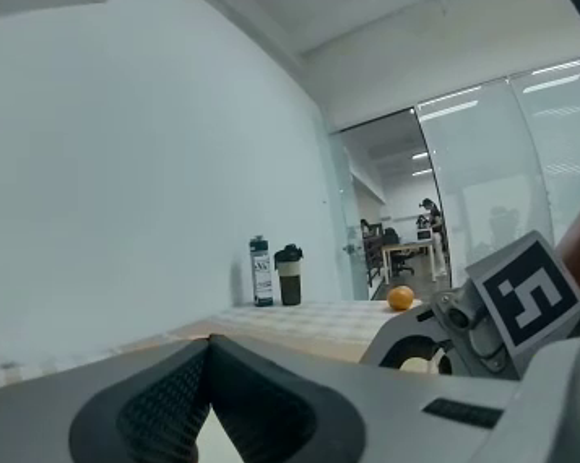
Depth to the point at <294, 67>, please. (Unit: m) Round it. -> Its depth is about 2.63m.
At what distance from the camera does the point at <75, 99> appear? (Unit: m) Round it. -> Roughly 0.41m.
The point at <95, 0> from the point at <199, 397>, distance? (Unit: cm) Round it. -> My estimate is 109cm.
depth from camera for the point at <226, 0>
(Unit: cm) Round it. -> Maybe 156cm.
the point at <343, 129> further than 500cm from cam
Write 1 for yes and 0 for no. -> 0
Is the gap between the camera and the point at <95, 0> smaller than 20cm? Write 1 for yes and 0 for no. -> 0
